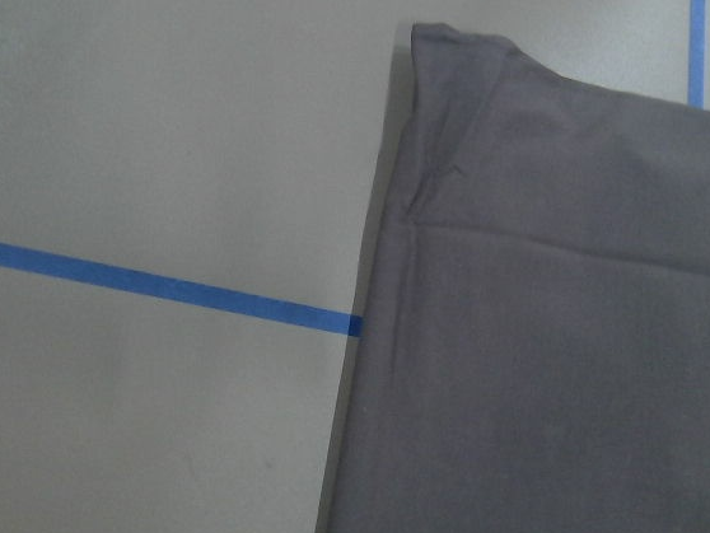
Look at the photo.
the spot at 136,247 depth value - 267 mm.
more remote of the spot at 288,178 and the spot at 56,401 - The spot at 288,178.
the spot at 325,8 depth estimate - 312 mm.
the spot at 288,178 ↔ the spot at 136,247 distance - 76 mm.
